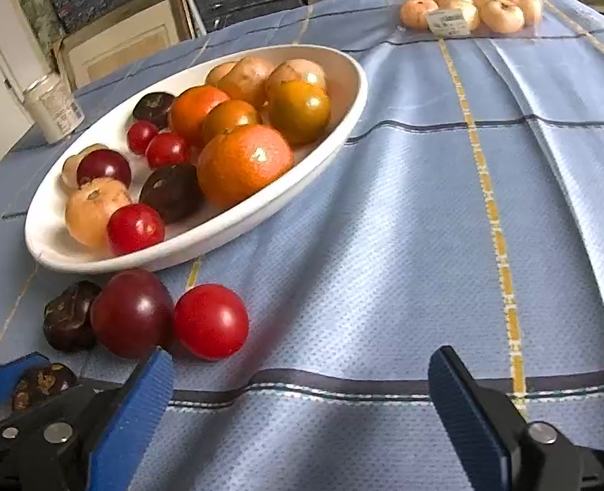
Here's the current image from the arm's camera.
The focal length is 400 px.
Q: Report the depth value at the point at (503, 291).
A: about 14.8 cm
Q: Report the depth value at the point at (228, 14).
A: about 125.2 cm
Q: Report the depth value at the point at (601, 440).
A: about 9.4 cm
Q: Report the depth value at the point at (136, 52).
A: about 126.3 cm
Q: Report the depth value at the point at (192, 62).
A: about 49.6 cm
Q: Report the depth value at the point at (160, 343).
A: about 16.4 cm
